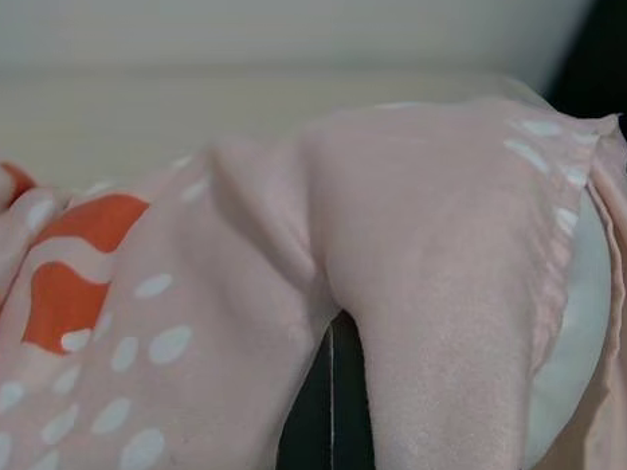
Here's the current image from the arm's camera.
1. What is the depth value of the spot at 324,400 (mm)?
67
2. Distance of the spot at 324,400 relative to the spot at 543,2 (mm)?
1008
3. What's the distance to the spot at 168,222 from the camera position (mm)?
167
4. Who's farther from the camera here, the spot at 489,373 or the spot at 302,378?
spot at 302,378
